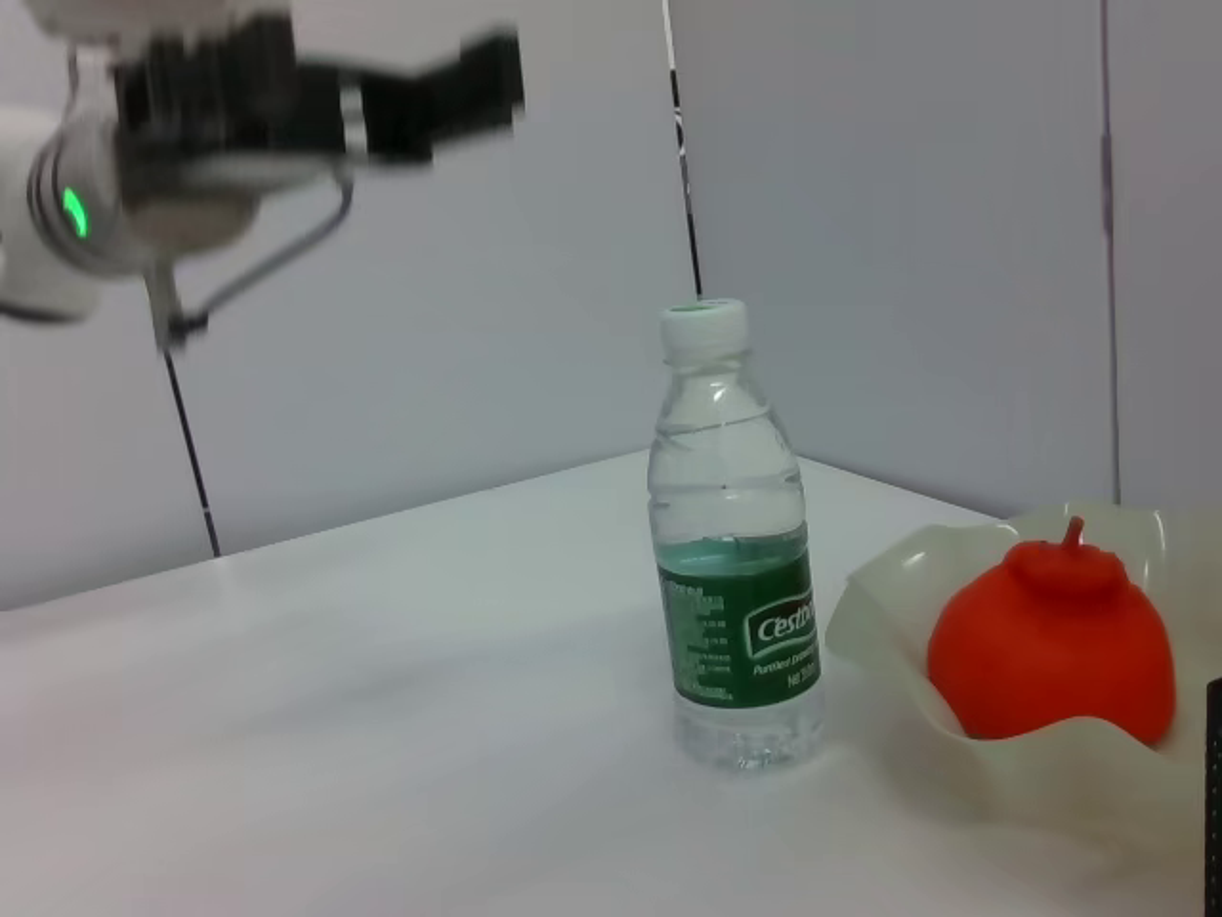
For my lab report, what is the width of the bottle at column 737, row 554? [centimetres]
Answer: 5.7cm
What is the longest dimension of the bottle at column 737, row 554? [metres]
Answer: 0.178m
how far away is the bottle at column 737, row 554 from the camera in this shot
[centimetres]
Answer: 42.1cm
